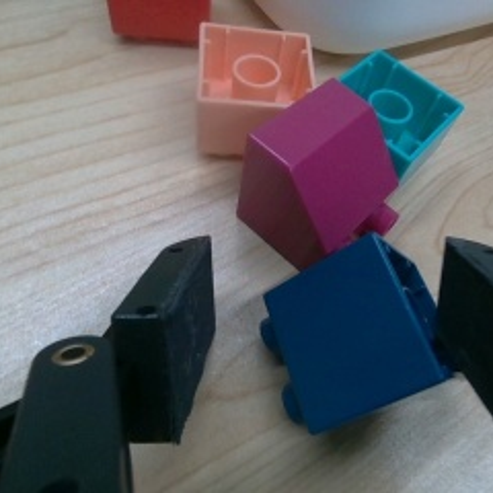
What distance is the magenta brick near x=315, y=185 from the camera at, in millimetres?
100 mm
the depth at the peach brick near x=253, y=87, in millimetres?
119 mm
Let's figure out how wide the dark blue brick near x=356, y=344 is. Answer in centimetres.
4 cm
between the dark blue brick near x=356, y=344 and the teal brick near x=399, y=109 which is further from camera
the teal brick
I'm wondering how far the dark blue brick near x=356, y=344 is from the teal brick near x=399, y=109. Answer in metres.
0.08 m
